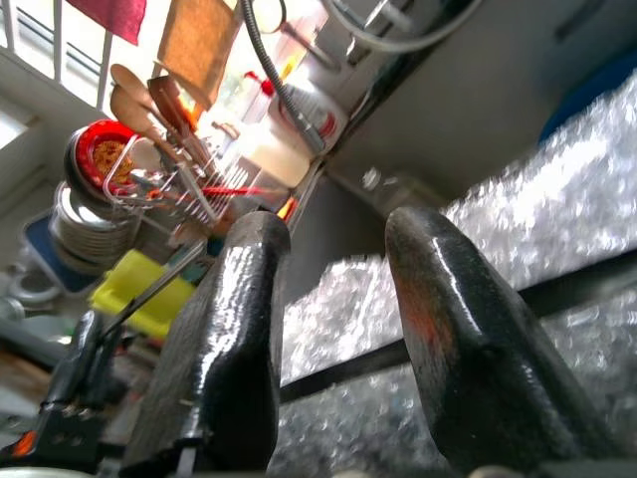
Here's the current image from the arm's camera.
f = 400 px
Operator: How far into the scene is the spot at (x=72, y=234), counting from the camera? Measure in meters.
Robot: That's 0.989 m.
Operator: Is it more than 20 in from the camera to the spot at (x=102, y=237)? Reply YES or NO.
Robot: YES
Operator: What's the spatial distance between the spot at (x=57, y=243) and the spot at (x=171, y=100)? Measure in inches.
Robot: About 21.8 in apart.
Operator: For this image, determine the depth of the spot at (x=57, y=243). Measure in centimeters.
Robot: 103.6 cm, roughly.
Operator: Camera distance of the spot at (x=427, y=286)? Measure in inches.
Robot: Depth: 2.7 in.
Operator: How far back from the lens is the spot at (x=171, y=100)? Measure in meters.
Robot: 0.775 m from the camera.
